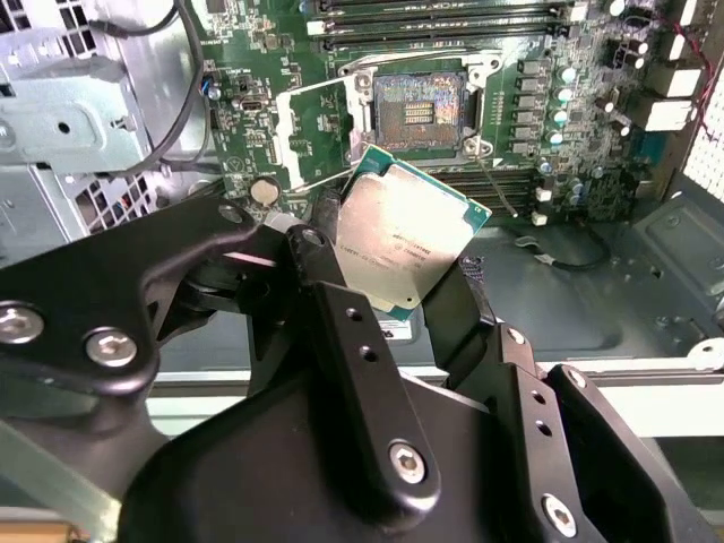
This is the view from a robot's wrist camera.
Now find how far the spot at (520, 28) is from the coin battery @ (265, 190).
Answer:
7.8 in
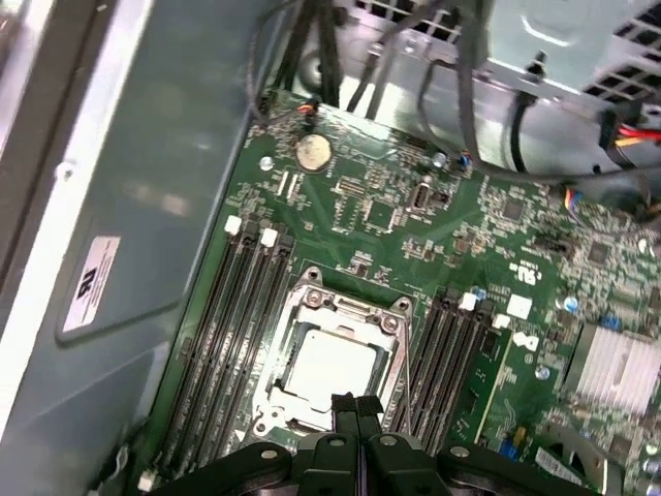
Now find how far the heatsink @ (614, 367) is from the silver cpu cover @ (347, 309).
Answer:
6.2 in
